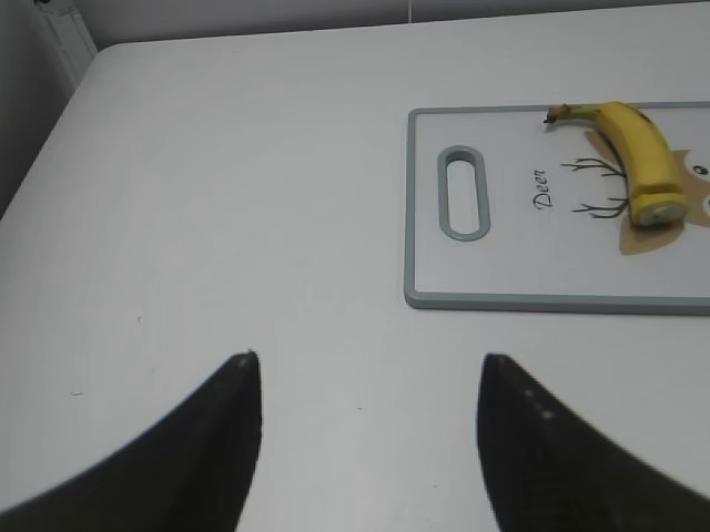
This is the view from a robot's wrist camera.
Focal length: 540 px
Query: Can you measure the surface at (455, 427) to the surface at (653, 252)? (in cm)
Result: 20.3 centimetres
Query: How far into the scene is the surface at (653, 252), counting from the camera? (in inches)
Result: 16.1 inches
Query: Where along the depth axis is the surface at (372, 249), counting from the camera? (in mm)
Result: 440 millimetres
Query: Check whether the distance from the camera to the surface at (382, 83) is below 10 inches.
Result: no
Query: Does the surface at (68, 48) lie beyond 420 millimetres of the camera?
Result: yes
